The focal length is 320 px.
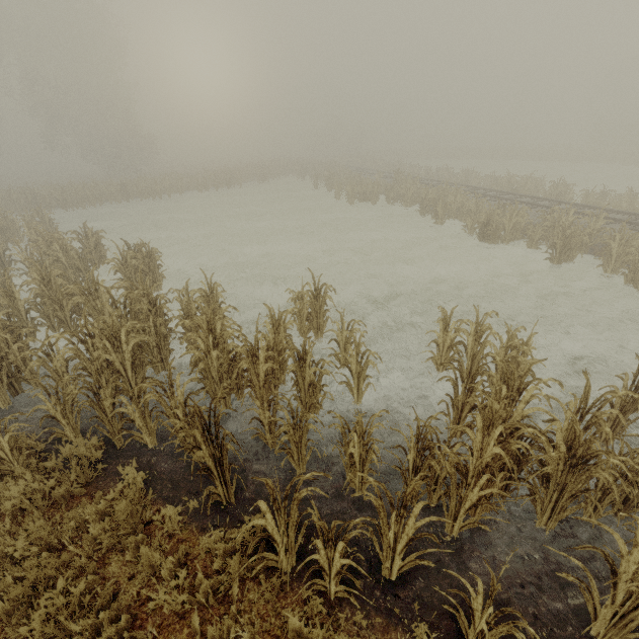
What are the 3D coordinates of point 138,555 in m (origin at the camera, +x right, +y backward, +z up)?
(-2.21, -3.97, -2.87)

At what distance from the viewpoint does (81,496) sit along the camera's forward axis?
467cm

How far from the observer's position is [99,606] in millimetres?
3400

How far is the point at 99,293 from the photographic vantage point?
8.34m

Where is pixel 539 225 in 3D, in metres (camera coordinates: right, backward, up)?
(8.64, -12.68, 3.71)

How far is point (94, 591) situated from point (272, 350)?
371cm

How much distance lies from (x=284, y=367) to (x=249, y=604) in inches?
138

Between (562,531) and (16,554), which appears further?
(562,531)

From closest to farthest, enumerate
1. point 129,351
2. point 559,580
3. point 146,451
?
1. point 559,580
2. point 146,451
3. point 129,351

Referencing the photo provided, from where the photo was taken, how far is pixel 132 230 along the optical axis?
19.4m

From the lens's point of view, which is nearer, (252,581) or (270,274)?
(252,581)

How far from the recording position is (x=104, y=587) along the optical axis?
3.69 m

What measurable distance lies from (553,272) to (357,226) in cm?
1019

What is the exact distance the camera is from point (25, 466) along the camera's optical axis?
15.9 ft

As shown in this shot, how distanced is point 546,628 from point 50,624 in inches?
192

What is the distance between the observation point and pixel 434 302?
9981 mm

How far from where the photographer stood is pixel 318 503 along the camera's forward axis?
14.6 feet

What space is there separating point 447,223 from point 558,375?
14.1 meters

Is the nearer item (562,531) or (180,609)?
(180,609)

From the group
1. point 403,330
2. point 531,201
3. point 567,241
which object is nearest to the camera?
point 403,330
